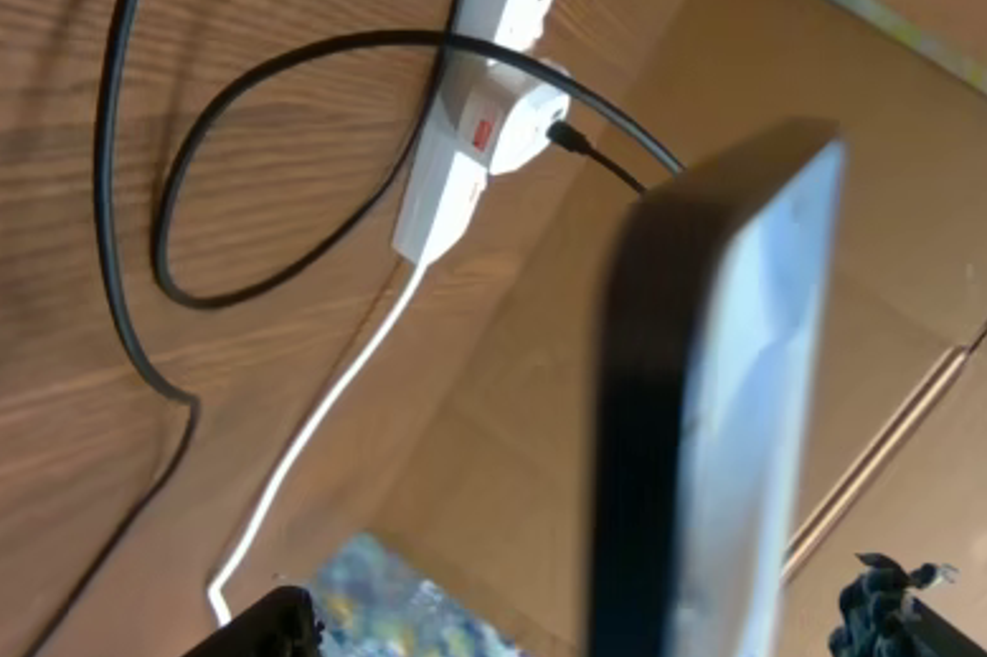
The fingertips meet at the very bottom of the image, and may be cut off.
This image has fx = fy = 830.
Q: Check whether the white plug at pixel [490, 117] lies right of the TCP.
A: No
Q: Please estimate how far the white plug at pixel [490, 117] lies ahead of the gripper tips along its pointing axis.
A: 13.4 in or so.
